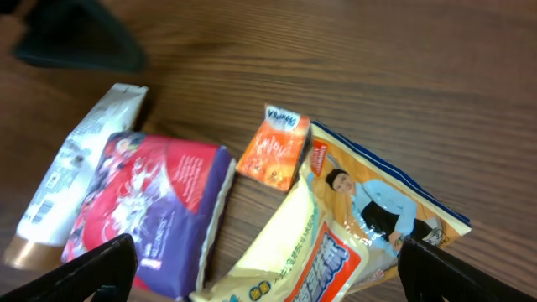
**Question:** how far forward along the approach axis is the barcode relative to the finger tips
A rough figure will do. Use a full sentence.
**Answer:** The along-axis distance from the fingertips to the barcode works out to 15 centimetres.

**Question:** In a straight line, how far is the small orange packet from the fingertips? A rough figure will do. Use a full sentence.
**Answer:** The straight-line distance between the gripper tips and the small orange packet is 16 centimetres.

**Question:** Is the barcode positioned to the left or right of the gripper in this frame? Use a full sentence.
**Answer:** The side of the gripper that the barcode is on is the left.

